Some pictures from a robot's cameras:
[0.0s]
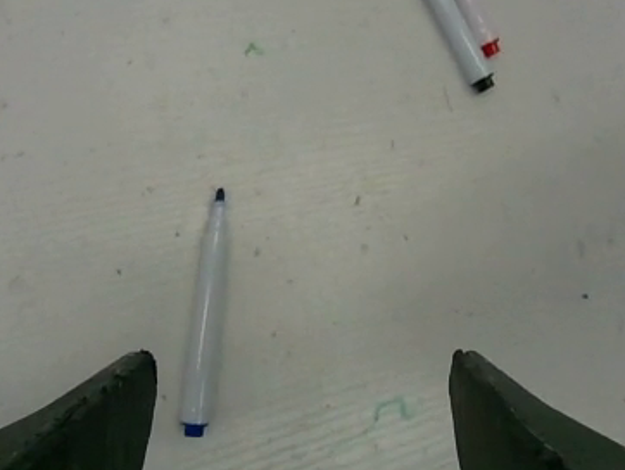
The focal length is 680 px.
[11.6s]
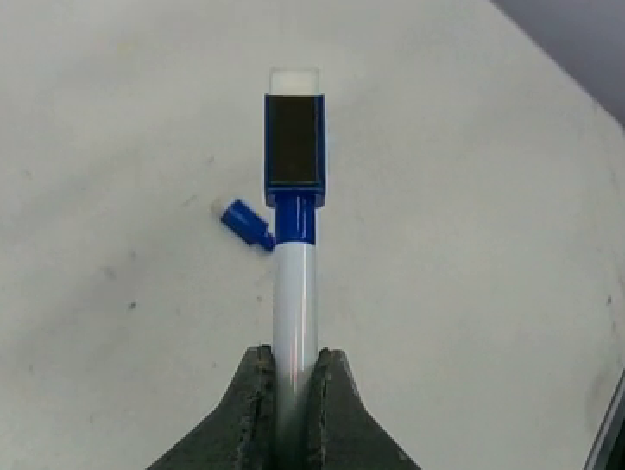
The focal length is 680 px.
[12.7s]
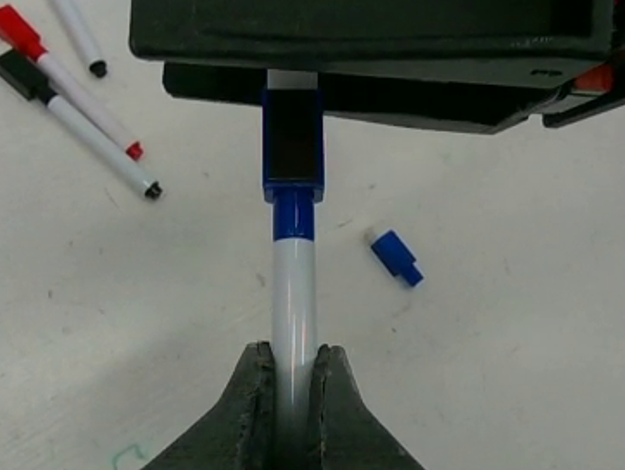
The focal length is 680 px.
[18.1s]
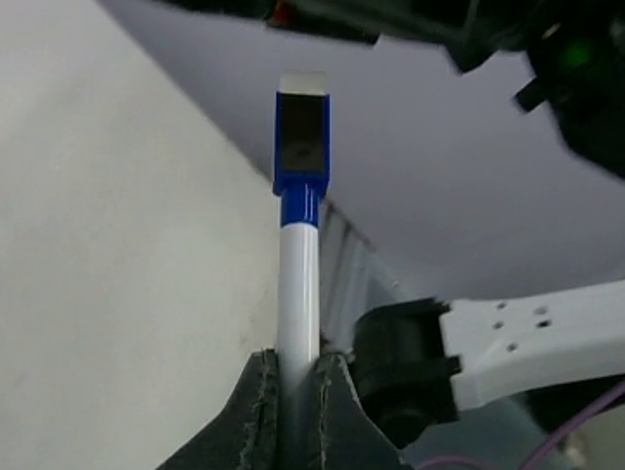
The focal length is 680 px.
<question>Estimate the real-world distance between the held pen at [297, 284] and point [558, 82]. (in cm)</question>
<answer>17.2 cm</answer>
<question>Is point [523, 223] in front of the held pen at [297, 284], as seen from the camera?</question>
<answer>no</answer>
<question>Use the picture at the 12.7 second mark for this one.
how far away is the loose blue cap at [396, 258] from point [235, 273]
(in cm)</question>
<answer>9.0 cm</answer>
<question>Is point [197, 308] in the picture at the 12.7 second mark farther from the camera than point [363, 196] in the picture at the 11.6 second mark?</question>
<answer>no</answer>
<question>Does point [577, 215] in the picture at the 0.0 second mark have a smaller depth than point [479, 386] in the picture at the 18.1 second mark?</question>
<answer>yes</answer>
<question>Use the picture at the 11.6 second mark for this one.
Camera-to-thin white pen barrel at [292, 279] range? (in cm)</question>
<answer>13.6 cm</answer>
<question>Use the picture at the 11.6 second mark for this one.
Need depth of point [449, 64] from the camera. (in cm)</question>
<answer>54.3 cm</answer>
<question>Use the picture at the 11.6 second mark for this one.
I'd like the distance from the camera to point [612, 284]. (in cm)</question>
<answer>49.3 cm</answer>
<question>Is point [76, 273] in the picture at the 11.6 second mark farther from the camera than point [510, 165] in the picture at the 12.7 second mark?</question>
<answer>no</answer>
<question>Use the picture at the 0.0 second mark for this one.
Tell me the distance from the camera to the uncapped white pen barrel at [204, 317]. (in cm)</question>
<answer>24.3 cm</answer>
